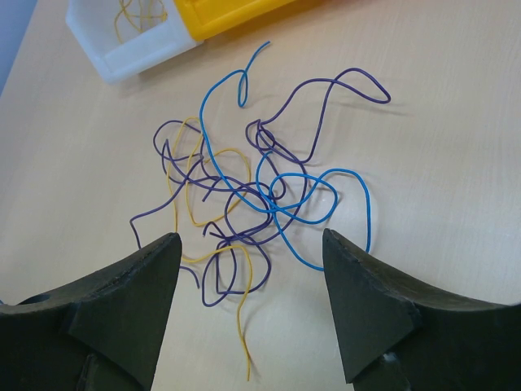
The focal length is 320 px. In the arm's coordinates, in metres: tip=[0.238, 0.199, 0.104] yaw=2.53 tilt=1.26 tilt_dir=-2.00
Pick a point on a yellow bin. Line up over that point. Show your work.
Yellow bin: pixel (207, 18)
Spot straight below the gripper: (314, 260)
Error right in the picture ~ -0.061 m
Error up in the picture ~ 0.198 m
Picture right, in the arm's axes = (cos(yaw), sin(yaw)) = (cos(2.53), sin(2.53)) = (-0.819, 0.574)
Picture up, in the arm's axes = (-sin(yaw), cos(yaw)) = (-0.574, -0.819)
Move = error right * picture right + error up * picture up = -0.061 * (-0.819, 0.574) + 0.198 * (-0.574, -0.819) = (-0.064, -0.197) m
Goal = tip + move = (0.238, 0.199) + (-0.064, -0.197) = (0.174, 0.002) m
Distance to move = sqrt((-0.064)**2 + (-0.197)**2) = 0.207 m
Lined up before the move (within 0.02 m)? 0.207 >= 0.02, so no
